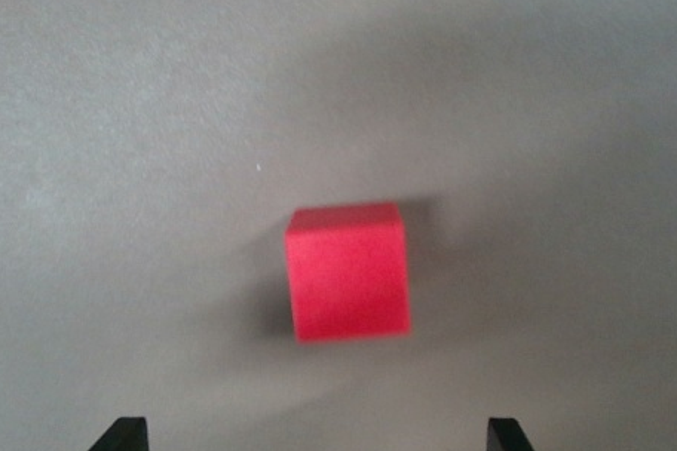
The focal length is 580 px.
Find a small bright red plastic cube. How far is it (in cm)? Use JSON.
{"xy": [345, 252], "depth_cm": 16.6}
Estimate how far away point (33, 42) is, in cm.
18.5
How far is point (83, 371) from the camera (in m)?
0.21
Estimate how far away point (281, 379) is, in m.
0.21
